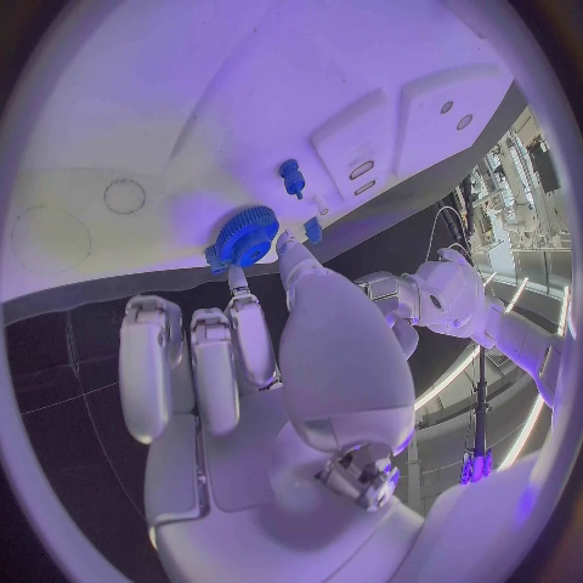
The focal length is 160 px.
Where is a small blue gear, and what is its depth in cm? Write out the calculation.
Position in the image: (248, 237)
Edge pixels: (212, 272), (272, 212)
Apparent size = √((272 - 212)² + (272 - 212)²) = 85 px
True size ≈ 7.8 cm
Depth = focal length · true size / apparent size = 160 · 7.8 / 85 = 14.7 cm
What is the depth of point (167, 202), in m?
0.079
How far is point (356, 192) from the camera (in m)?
0.158
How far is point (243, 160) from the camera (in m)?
0.083
